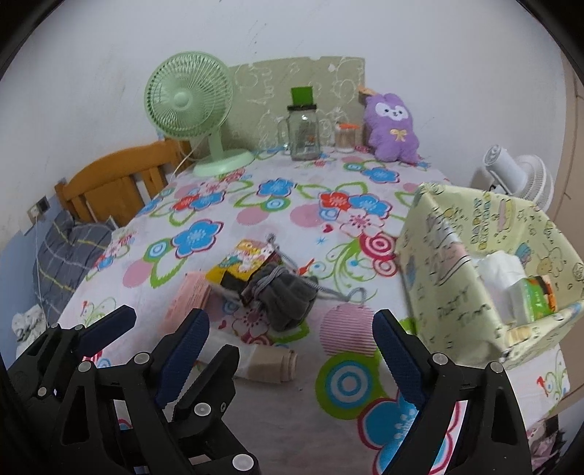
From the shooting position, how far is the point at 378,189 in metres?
0.38

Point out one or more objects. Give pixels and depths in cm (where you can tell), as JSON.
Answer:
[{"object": "yellow packet", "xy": [240, 263], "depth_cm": 23.0}, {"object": "white-and-beige roll", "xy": [270, 363], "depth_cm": 15.1}, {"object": "flat pink packet", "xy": [190, 296], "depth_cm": 22.0}, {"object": "pale-green patterned box", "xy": [456, 255], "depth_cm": 11.0}, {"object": "white fan", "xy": [518, 171]}, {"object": "purple plush", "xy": [392, 128], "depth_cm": 45.1}]

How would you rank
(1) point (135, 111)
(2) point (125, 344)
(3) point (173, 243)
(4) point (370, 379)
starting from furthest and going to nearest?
(1) point (135, 111) → (3) point (173, 243) → (2) point (125, 344) → (4) point (370, 379)

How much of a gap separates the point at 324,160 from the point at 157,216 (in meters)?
0.40

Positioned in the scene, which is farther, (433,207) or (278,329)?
(278,329)

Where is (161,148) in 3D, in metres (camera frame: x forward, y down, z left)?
(0.605, -0.339, 0.430)

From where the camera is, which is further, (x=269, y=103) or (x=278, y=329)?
(x=269, y=103)

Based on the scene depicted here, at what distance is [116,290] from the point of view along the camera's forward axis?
0.25m

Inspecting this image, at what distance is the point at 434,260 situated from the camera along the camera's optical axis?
13.8cm

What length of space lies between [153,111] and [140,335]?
473mm

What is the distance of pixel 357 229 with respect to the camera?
29.5cm

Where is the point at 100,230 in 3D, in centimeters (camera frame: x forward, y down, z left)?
(71.3, -8.6, 82.0)

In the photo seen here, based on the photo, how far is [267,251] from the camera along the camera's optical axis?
23.9cm

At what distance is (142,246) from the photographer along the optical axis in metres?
0.32

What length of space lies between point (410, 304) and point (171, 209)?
44.0cm

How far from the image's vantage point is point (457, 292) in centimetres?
10.4

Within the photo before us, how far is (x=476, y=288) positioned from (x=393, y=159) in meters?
0.49

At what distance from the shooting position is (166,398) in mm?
63
